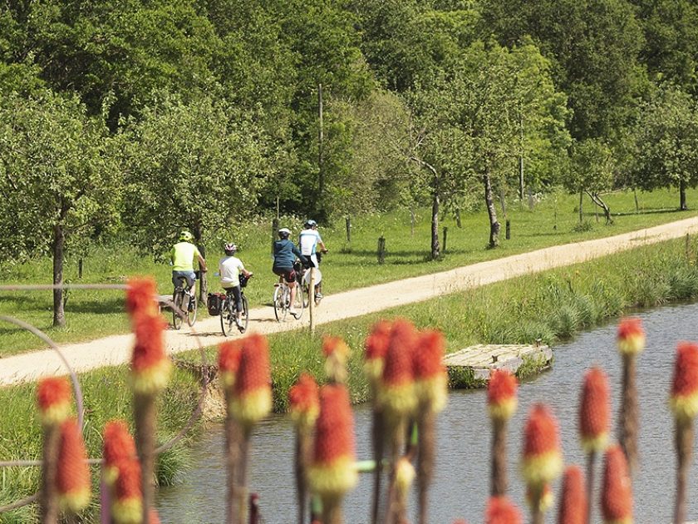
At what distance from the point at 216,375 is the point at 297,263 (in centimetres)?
1699

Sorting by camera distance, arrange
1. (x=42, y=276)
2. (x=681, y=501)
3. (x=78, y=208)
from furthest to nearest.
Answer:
1. (x=42, y=276)
2. (x=78, y=208)
3. (x=681, y=501)

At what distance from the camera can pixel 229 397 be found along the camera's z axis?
4.63m

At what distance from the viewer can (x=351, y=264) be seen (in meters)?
79.5

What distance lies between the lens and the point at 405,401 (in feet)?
14.9

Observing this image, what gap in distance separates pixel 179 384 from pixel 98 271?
36.4 m

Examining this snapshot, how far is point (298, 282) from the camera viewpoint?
5483 centimetres

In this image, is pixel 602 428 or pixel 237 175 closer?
pixel 602 428

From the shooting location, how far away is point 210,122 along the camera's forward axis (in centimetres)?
6204

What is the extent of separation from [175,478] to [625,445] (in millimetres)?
28696

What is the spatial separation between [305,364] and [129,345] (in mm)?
3067

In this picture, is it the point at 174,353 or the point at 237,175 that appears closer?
the point at 174,353

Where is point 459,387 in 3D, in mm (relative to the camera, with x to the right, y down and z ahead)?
(1802, 2047, 46920)

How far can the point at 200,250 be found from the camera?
63.5 metres

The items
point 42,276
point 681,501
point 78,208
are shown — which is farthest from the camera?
point 42,276

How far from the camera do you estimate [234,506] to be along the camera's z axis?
466 centimetres

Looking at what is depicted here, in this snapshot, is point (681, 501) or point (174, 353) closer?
point (681, 501)

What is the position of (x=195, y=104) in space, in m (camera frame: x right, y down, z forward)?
(-3.45, -3.54, 64.54)

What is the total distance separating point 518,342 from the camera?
53.7 m

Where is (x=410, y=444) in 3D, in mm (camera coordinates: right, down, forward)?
(133, 392, 6167)

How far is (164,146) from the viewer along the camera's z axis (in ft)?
196

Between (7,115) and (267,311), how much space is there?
6.56m

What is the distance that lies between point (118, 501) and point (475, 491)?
29.1m
